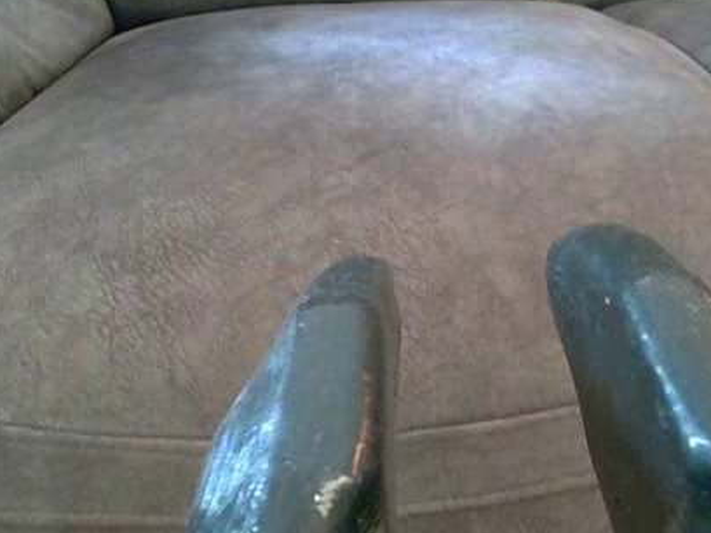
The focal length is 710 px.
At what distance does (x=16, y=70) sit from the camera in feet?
1.526

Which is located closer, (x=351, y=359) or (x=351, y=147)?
(x=351, y=359)

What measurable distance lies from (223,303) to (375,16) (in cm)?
32.5

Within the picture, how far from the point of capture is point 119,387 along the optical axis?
0.280m

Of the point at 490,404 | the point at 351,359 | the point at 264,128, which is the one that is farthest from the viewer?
the point at 264,128

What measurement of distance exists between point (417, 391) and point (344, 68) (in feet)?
0.725

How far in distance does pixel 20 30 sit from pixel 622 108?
39.6 centimetres

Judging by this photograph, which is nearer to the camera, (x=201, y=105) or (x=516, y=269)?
(x=516, y=269)

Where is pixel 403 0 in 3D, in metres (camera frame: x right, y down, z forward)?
(0.044, -0.236, 0.625)

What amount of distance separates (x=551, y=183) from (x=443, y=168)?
51 mm

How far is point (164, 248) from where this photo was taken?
30.7 centimetres

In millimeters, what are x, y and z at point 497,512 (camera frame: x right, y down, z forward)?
(62, 108, 296)

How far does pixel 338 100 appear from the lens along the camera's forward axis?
1.255 feet

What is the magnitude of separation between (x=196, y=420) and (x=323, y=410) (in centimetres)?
23.1

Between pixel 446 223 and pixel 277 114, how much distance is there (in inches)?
4.77

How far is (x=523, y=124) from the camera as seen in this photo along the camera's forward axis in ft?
1.165

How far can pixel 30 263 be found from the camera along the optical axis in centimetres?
30.6

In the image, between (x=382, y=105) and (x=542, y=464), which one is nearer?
(x=542, y=464)

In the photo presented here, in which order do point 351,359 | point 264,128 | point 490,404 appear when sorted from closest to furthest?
point 351,359, point 490,404, point 264,128

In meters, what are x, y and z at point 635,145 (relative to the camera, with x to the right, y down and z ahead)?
(0.142, -0.062, 0.345)

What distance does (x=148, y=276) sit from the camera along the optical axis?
29.9cm

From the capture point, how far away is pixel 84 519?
286 mm

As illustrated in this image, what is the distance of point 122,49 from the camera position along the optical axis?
532mm
